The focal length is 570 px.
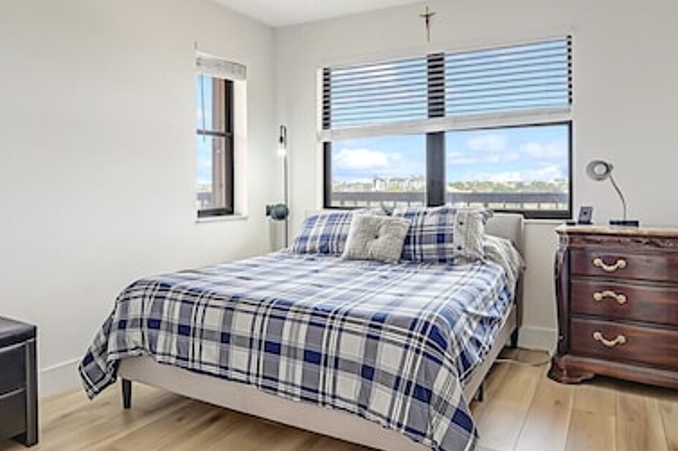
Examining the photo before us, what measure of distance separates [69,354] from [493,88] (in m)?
3.41

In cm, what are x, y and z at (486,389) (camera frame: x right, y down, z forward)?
(80, 91, 345)

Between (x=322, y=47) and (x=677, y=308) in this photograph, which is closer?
(x=677, y=308)

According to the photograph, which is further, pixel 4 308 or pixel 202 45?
pixel 202 45

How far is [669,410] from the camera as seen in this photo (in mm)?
3234

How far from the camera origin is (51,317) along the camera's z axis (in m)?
2.99

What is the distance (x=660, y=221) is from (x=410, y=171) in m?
1.65

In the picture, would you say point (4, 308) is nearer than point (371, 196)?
Yes

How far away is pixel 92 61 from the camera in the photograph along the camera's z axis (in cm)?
316

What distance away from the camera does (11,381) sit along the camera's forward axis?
2.28 meters

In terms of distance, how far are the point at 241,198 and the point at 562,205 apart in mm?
2367

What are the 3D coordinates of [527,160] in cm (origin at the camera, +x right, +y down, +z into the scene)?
(132, -48, 433)

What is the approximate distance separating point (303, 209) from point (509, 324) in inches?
76.0

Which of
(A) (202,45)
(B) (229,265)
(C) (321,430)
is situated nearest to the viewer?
(C) (321,430)

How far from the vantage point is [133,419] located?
2751mm

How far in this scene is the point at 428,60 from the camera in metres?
4.52

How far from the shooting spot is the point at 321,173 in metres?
4.97

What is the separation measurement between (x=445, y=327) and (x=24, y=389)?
1786mm

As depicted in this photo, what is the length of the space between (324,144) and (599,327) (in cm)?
250

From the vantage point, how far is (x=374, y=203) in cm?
483

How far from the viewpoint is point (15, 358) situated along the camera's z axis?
229cm

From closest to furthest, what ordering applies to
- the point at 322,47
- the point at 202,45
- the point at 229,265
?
the point at 229,265 → the point at 202,45 → the point at 322,47

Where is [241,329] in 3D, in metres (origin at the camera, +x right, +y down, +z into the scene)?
(-0.43, 0.45, 2.46)
